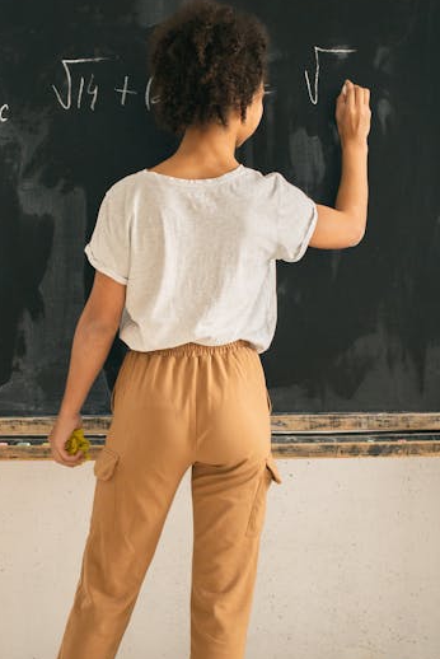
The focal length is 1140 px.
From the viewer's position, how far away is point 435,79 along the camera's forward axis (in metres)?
2.19

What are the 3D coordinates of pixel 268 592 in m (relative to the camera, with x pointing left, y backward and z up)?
(-0.11, -2.56, -0.59)

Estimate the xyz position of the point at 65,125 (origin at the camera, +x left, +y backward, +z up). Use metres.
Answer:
(0.30, -2.16, 0.39)

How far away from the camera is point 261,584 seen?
2.55 metres

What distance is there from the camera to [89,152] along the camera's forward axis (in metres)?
2.16

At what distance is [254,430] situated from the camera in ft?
6.44

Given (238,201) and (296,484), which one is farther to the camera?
(296,484)

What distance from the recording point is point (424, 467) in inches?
100

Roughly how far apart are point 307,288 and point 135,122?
0.46 m

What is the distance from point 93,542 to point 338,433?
1.73 feet

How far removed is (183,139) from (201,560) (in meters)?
0.74

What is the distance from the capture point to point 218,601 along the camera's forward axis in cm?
195

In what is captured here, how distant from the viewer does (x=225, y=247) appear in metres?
1.89

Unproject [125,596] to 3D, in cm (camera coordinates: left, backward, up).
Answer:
(17, -200, -47)

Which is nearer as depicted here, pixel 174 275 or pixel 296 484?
pixel 174 275

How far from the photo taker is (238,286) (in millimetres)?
1904

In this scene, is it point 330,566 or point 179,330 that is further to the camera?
point 330,566

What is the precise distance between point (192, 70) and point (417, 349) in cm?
71

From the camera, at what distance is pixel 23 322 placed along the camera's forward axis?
2.18 meters

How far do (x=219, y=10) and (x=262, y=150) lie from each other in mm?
321

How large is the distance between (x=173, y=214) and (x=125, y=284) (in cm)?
15
